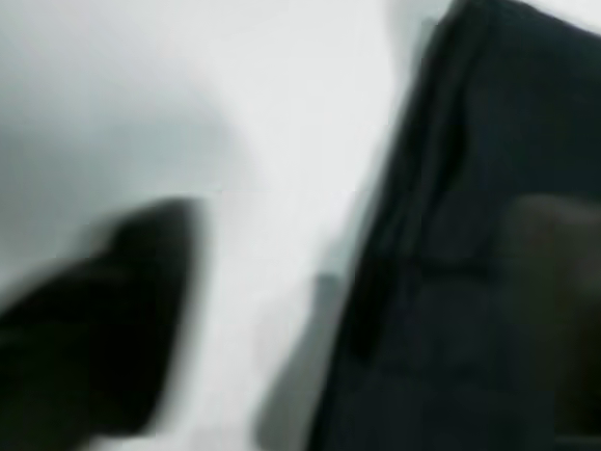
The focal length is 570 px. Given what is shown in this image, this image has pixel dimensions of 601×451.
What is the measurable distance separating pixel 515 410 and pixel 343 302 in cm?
6.2

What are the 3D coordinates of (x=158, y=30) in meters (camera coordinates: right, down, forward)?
(-0.049, -0.068, 0.207)

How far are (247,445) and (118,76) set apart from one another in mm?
134

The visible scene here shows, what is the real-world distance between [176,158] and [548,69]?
127mm

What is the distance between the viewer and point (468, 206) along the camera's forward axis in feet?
0.547

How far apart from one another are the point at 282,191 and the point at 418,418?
8.7 centimetres

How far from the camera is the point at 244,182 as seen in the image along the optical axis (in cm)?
19.9

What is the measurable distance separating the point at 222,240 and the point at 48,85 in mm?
82

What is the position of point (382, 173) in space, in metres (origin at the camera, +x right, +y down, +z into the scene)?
(0.028, -0.018, 0.188)

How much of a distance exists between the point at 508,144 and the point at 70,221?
0.147 metres

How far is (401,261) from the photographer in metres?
0.167

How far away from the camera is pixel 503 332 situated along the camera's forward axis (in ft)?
0.534

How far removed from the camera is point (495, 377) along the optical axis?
162 mm

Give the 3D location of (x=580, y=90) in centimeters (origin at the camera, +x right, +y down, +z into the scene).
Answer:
(8.9, -4.3, 17.1)

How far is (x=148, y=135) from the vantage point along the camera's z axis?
20.3 centimetres

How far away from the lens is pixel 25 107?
20.7cm

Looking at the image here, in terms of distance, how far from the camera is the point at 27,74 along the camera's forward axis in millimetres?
209

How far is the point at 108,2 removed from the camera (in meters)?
0.210
